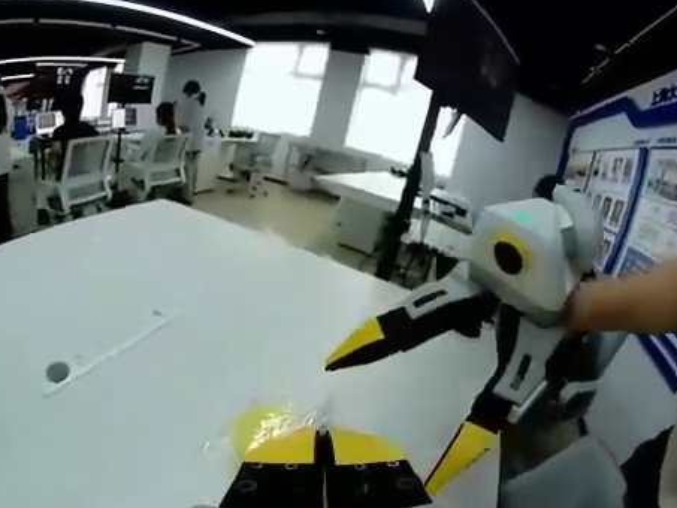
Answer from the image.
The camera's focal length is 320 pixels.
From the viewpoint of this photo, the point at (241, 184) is 15 feet away.
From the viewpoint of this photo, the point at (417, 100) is 14 feet away.
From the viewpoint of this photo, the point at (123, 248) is 2 feet away.
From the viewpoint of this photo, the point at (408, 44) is 13 feet away.
